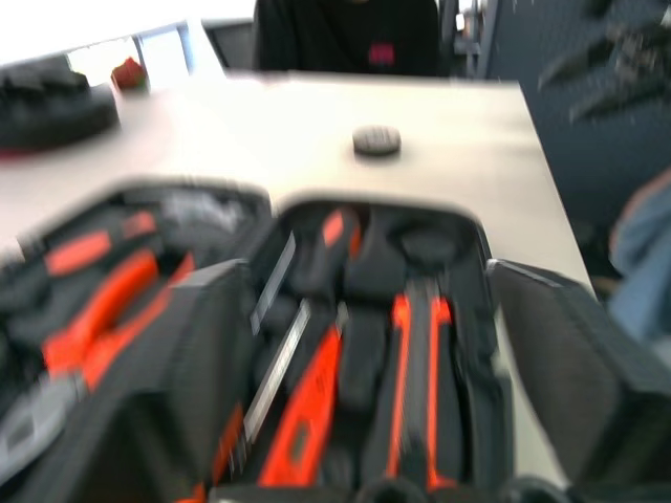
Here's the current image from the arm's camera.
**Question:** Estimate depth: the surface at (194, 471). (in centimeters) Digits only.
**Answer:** 7.3

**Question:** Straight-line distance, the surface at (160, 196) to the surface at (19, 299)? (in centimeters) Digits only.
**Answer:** 13.0

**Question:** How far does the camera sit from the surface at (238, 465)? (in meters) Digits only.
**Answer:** 0.155

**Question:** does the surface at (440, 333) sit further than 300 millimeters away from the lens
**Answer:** no

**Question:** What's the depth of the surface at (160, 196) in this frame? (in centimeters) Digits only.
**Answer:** 32.6

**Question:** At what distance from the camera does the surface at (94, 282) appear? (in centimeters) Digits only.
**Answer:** 23.4

